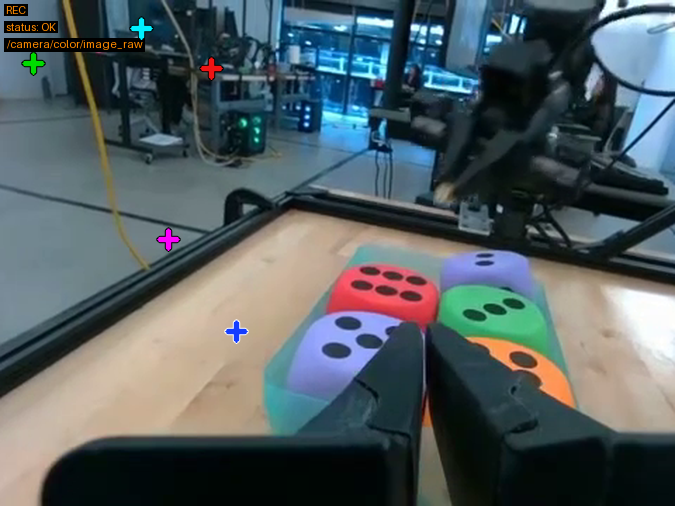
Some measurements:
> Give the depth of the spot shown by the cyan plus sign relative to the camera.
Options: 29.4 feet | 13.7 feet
13.7 feet
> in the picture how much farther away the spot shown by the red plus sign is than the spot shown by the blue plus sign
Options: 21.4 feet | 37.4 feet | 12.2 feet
12.2 feet
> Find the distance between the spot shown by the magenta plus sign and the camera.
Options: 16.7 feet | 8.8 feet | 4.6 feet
8.8 feet
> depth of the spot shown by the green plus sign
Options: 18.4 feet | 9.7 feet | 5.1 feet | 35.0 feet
18.4 feet
